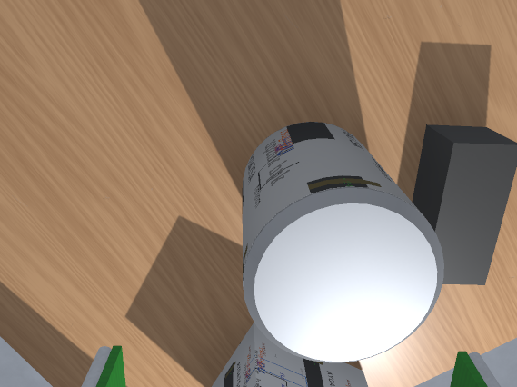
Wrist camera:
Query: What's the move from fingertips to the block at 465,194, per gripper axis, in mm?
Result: Measured from the fingertips in the gripper frame, the block at 465,194 lies 95 millimetres right, 4 millimetres up and 128 millimetres forward.
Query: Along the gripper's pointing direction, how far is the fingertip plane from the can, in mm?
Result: In the pointing direction, the distance still to close between the jaws and the can is 53 millimetres.
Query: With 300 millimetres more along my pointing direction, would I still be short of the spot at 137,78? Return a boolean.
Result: False
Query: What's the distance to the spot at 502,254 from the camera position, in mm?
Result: The spot at 502,254 lies at roughly 300 millimetres from the camera.
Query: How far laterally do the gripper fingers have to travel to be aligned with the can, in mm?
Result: The left/right displacement of the can relative to the tool tip is 18 millimetres right.
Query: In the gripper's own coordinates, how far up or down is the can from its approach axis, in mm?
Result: To bring the jaws onto the can vertically in the wrist view, the gripper should travel 12 millimetres up.
